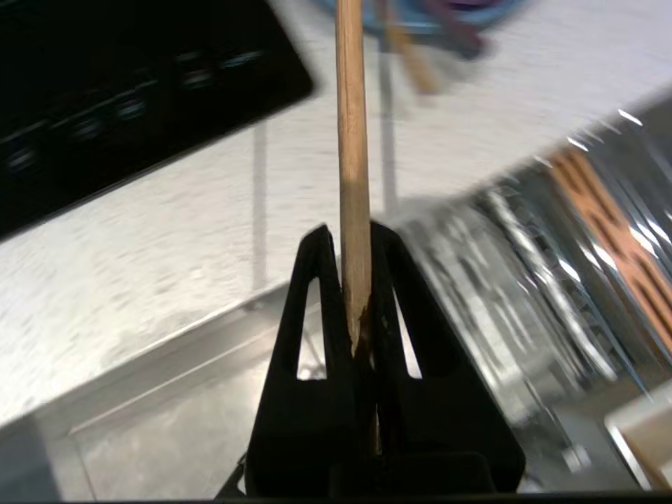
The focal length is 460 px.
Operator: Find the real distance, not the image one, between the white countertop at (111, 266) and the black cooktop at (41, 105). (Unit: cm) A rough figure will do.
Robot: 12 centimetres
Operator: Is the black cooktop at (41, 105) more distant from the camera than 70 centimetres?
Robot: no
Operator: how far away is the point at (165, 297) from the camera in this shot
(Unit: cm) A rough figure will do.
Robot: 27 centimetres
Operator: I need to know: is the white countertop at (111, 266) over 20 centimetres from the camera?
Robot: yes
Operator: Find the depth of the point at (48, 145). (Unit: cm) A rough figure will do.
Robot: 28 centimetres
Operator: Compute the depth of the point at (514, 62) in camera coordinates. (Unit: cm) A rough figure will do.
Robot: 30 centimetres
Operator: At what distance from the camera does the point at (669, 80) appear in cm? A rough figure will do.
Robot: 30 centimetres
Operator: From this vantage point, how far off is the point at (179, 171) in cm? A rough figure will do.
Robot: 29 centimetres
